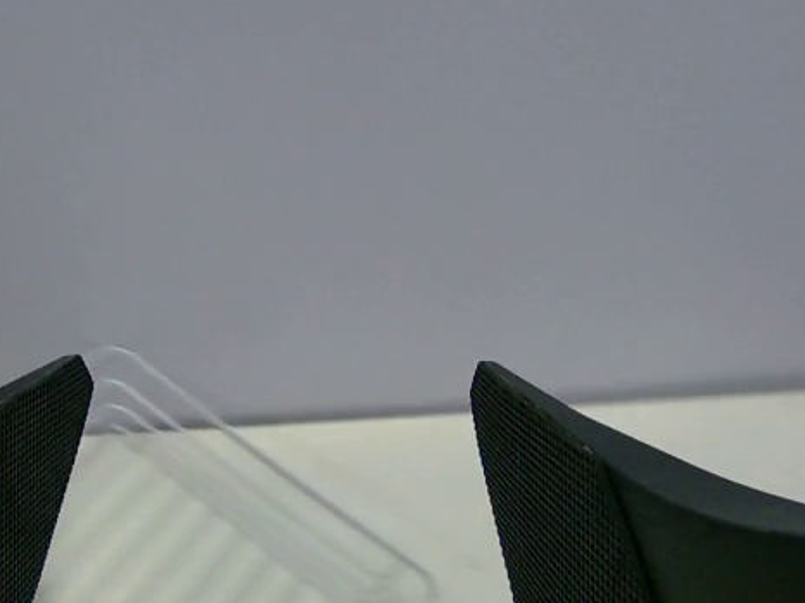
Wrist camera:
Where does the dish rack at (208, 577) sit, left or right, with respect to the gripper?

Left.

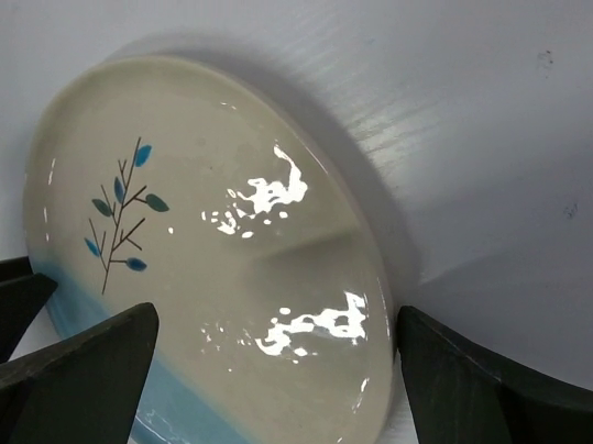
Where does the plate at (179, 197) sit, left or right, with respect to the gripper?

Left.

